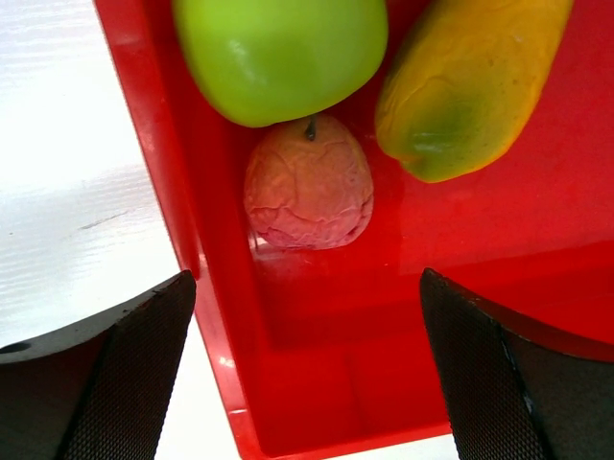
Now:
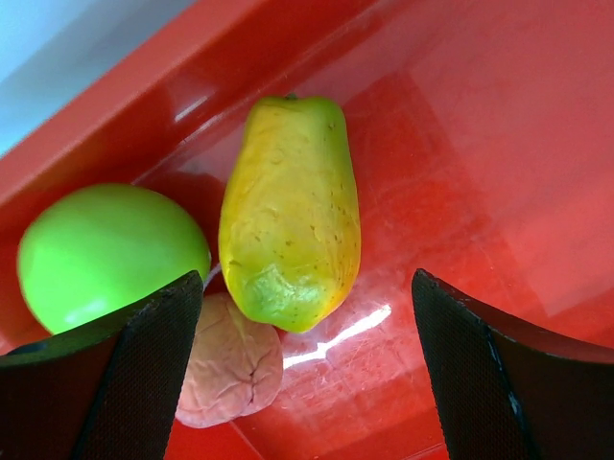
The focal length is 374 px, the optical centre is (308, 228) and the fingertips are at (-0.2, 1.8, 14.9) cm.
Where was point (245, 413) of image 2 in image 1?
[339, 243]
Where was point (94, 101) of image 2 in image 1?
out of view
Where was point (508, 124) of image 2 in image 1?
out of view
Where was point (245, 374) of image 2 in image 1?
[360, 203]
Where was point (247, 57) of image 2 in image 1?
out of view
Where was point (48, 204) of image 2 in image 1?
out of view
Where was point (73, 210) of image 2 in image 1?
out of view
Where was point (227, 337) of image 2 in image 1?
[352, 161]
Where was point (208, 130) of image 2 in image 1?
out of view
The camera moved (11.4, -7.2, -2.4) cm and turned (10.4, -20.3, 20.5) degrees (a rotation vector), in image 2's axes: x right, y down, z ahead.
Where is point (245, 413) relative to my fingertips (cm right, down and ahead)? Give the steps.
In image 1: (339, 243)
Lens distortion: small
Corrected for the turn = (339, 243) rotated by (-10.4, 20.3, -20.5) degrees = (499, 277)
Parallax in x = 499 - 245 = 254 px
Pixels from centre = 499 - 308 = 191 px
Depth = (focal length * move right - pixels from centre * move ahead) / parallax = (374 * 11.4 - 191 * (-2.4)) / 254 = (4263.6 - (-458.4)) / 254 = 4722 / 254 = 18.6 cm
Right of the camera = (x - centre x) * depth / focal length = (245 - 308) * 18.6 / 374 = -3.1 cm
Down from the camera = (y - centre y) * depth / focal length = (413 - 228) * 18.6 / 374 = 9.2 cm
Offset = (right, down, depth) - fingertips = (-3.1, 9.2, 18.6) - (-0.2, 1.8, 14.9) = (-2.9, 7.4, 3.7) cm
Is that point where the fingertips would close? no
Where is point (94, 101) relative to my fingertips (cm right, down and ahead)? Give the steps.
In image 1: out of view, so can't triangulate
Depth by eye ≈ 13.3 cm
Right of the camera = (x - centre x) * depth / focal length = (94 - 308) * 13.3 / 374 = -7.6 cm
Down from the camera = (y - centre y) * depth / focal length = (101 - 228) * 13.3 / 374 = -4.5 cm
Offset = (right, down, depth) - fingertips = (-7.6, -4.5, 13.3) - (-0.2, 1.8, 14.9) = (-7.4, -6.3, -1.6) cm
Is that point where the fingertips would close? no
